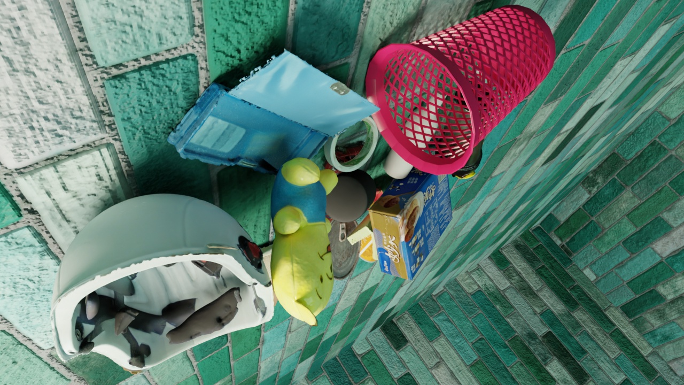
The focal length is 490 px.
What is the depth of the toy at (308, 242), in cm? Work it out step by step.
Endpoints: (306, 158), (298, 319)
True size ≈ 21.5 cm
Size in the image = sqrt((306 - 298)^2 + (319 - 158)^2) = 161 px
Depth = focal length * true size / size in the image = 490 * 21.5 / 161 = 65.4 cm
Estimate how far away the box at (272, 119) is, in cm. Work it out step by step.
Endpoints: (183, 116), (375, 145)
True size ≈ 23.7 cm
Size in the image = sqrt((375 - 183)^2 + (145 - 116)^2) = 194 px
Depth = focal length * true size / size in the image = 490 * 23.7 / 194 = 59.9 cm
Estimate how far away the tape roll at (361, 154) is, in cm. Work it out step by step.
Endpoints: (326, 161), (378, 132)
True size ≈ 9.0 cm
Size in the image = sqrt((378 - 326)^2 + (161 - 132)^2) = 60 px
Depth = focal length * true size / size in the image = 490 * 9.0 / 60 = 73.5 cm
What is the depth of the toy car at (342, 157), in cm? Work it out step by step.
Endpoints: (359, 140), (333, 170)
True size ≈ 6.5 cm
Size in the image = sqrt((359 - 333)^2 + (170 - 140)^2) = 40 px
Depth = focal length * true size / size in the image = 490 * 6.5 / 40 = 79.6 cm
